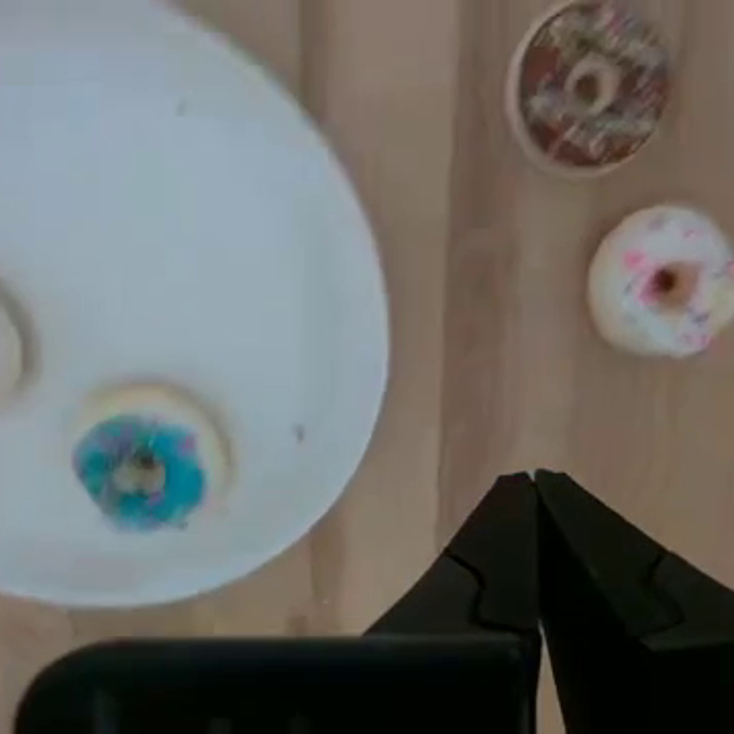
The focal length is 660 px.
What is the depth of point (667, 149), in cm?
21.3
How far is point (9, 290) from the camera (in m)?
0.209
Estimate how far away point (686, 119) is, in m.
0.210
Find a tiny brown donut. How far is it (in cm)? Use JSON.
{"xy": [588, 72], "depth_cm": 18.9}
